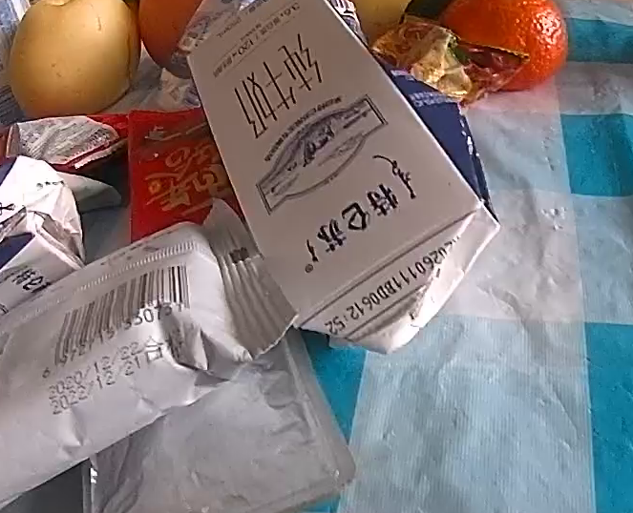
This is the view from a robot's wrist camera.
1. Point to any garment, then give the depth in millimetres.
The camera can't see the garment from here.
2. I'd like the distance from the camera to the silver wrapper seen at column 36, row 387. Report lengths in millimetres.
112 millimetres
